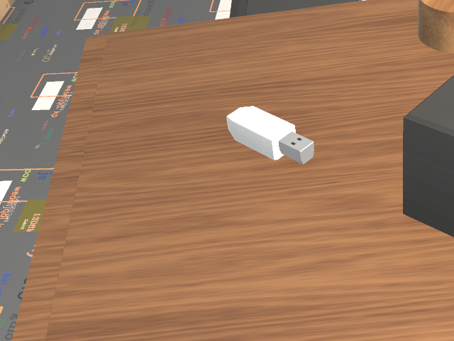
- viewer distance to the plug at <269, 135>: 317 millimetres.
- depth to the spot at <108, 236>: 299 millimetres.
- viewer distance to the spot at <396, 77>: 358 millimetres.
